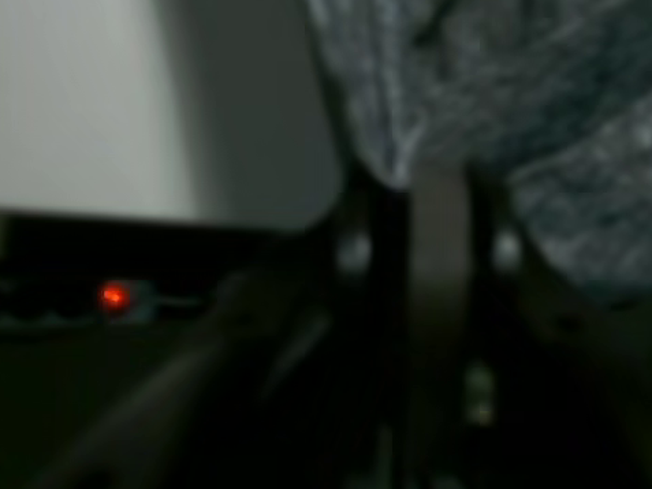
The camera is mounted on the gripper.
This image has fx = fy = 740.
the surface at (237, 157) depth estimate:
13.6 centimetres
the surface at (171, 152) depth from viewpoint:
13.3 centimetres
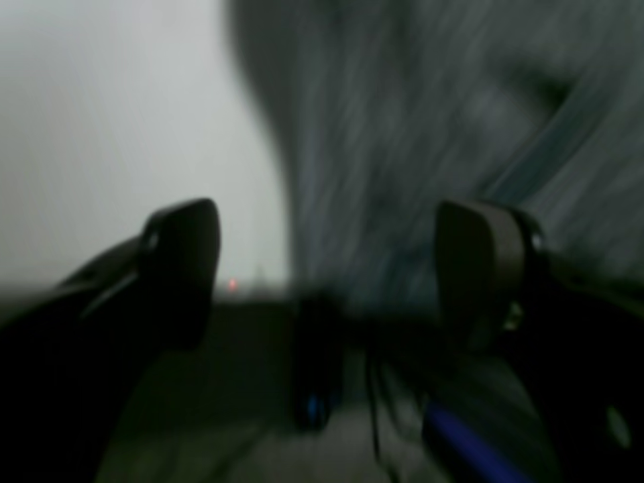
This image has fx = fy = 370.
the surface at (230, 254) depth estimate:
14.9 centimetres
the surface at (17, 208) depth from viewpoint:
12.6 centimetres
